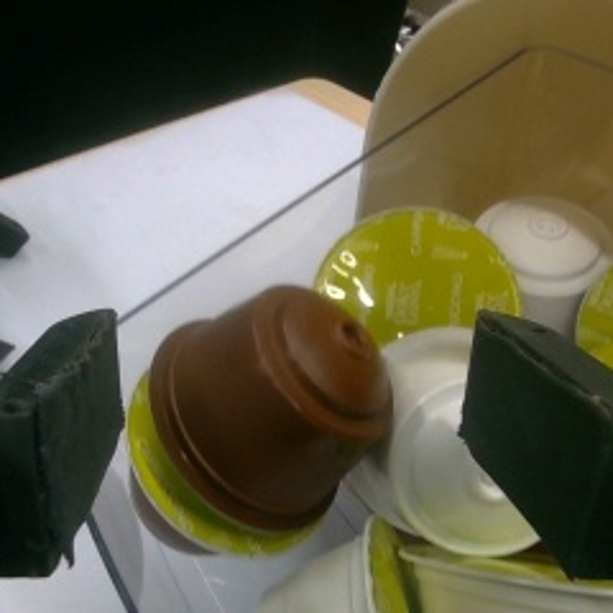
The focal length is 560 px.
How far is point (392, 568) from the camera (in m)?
0.108
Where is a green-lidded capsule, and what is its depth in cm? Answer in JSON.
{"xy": [415, 269], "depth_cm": 14.0}
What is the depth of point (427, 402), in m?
0.112
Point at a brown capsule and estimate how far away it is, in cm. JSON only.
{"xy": [272, 404], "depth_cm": 9.7}
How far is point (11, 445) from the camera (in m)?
0.063
